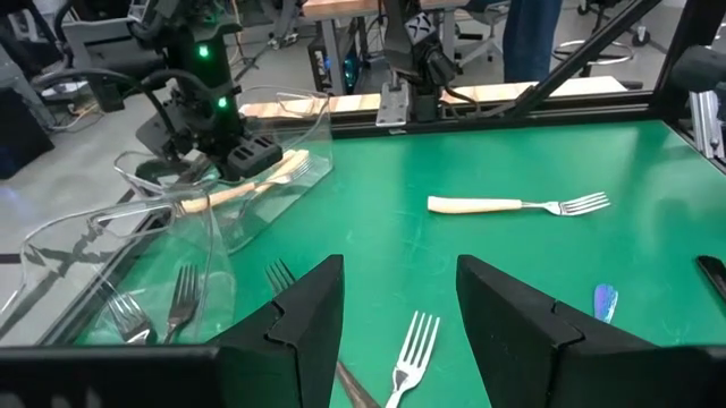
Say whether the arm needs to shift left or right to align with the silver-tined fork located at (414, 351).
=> Right
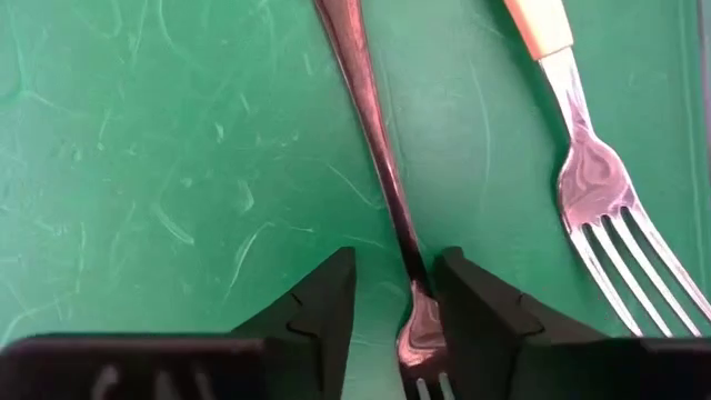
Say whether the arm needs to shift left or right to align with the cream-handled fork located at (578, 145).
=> Right
